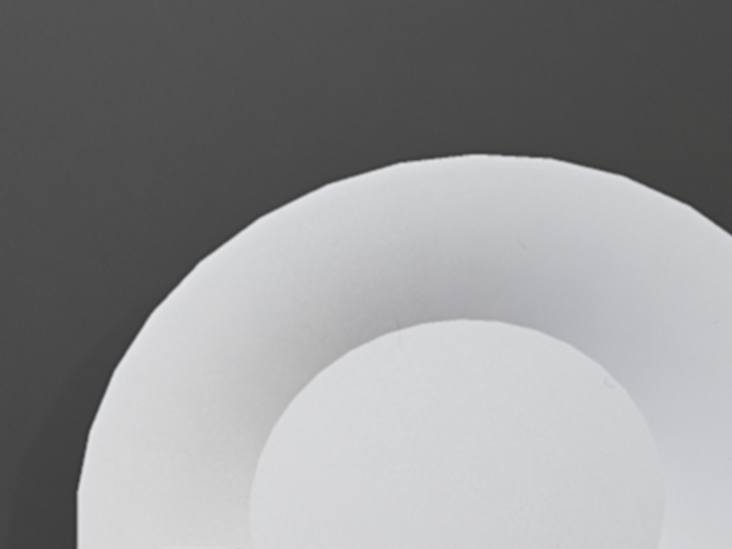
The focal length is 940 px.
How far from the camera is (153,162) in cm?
19.3

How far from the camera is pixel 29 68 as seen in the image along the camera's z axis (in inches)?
7.32

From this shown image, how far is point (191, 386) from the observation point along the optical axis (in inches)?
7.56

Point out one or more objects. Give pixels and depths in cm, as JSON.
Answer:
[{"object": "plate", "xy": [491, 446], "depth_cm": 21.0}]

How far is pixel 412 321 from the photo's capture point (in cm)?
20.1

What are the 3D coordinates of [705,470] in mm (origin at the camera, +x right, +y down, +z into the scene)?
(74, 43, 211)

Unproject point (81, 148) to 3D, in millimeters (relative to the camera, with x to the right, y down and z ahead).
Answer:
(-59, -26, 191)

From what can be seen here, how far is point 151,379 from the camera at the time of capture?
0.619ft

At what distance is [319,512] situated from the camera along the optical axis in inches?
8.28

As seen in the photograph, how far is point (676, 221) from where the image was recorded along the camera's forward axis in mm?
189

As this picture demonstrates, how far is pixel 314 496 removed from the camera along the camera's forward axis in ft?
0.69
